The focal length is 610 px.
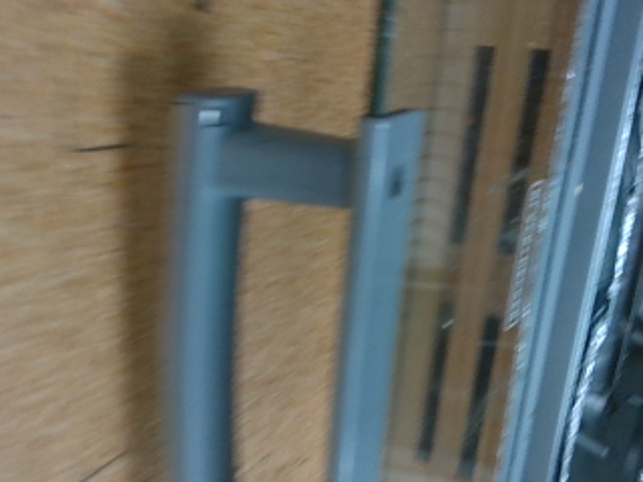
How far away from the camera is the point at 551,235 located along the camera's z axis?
26.0 cm

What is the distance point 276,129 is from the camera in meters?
0.132

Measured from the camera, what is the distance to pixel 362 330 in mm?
126

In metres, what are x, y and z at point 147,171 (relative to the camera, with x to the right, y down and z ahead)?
(-0.046, -0.017, 0.153)

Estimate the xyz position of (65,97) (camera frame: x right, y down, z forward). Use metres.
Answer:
(-0.056, -0.030, 0.130)

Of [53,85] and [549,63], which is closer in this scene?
[53,85]

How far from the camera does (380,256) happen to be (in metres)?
0.125

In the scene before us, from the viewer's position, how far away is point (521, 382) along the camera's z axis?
0.280 metres

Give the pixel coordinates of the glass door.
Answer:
(483, 262)

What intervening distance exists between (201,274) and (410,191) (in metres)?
0.051

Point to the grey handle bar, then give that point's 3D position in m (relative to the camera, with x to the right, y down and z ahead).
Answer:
[201, 302], at (-0.030, 0.015, 0.143)

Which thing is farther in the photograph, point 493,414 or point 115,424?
point 493,414

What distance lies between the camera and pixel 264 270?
20.6 cm

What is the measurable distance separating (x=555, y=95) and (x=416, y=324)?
12.3cm

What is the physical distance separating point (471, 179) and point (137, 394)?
0.564ft

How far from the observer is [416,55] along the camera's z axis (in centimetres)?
26.0

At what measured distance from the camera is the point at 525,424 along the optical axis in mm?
293

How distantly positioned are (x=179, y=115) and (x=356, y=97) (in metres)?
0.114

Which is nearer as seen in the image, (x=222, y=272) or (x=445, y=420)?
(x=222, y=272)
